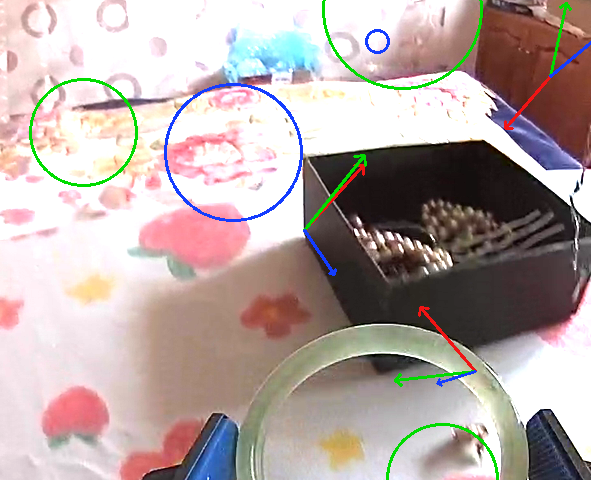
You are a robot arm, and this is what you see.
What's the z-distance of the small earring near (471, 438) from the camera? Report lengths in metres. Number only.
0.190
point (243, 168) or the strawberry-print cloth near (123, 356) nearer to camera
strawberry-print cloth near (123, 356)
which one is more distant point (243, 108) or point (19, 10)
point (19, 10)
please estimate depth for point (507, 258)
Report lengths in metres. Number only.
0.208
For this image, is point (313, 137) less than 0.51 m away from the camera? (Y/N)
N
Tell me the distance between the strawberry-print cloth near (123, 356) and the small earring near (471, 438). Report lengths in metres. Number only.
0.173
